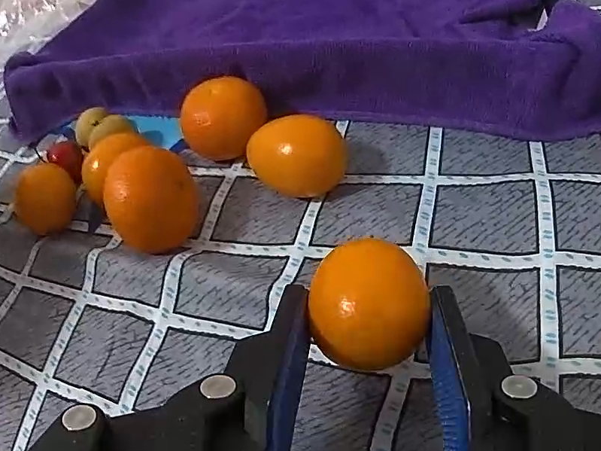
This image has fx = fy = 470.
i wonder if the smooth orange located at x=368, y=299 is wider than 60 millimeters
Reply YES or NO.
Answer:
NO
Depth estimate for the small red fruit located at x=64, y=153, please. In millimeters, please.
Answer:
The small red fruit located at x=64, y=153 sits about 199 millimeters away.
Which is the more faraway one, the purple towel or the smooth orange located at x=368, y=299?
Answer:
It's the purple towel.
